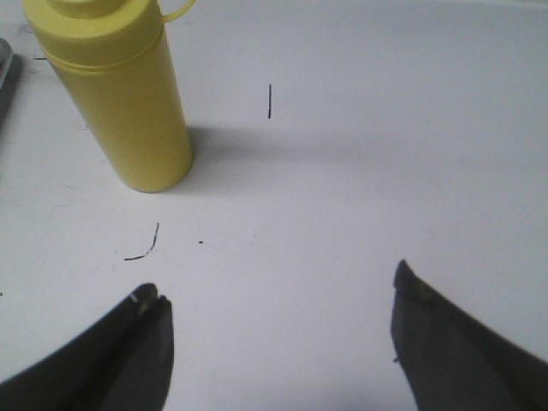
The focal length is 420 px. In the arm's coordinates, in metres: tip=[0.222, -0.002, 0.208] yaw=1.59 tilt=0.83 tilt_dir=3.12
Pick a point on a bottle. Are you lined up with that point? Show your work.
Bottle: pixel (105, 47)
Where the gripper would land if lowered vertically: (269, 373)
Error right in the picture ≈ -0.080 m
Error up in the picture ≈ 0.134 m
Picture right, in the arm's axes = (cos(yaw), sin(yaw)) = (cos(1.59), sin(1.59)) = (-0.019, 1.000)
Picture up, in the arm's axes = (-sin(yaw), cos(yaw)) = (-1.000, -0.019)
Move = error right × picture right + error up × picture up = -0.080 × (-0.019, 1.000) + 0.134 × (-1.000, -0.019) = (-0.132, -0.083) m
Target = tip + move = (0.222, -0.002) + (-0.132, -0.083) = (0.090, -0.085) m
Length of the move = √((-0.132)² + (-0.083)²) = 0.156 m
Lined up (within 0.02 m)? 0.156 ≥ 0.02, so no
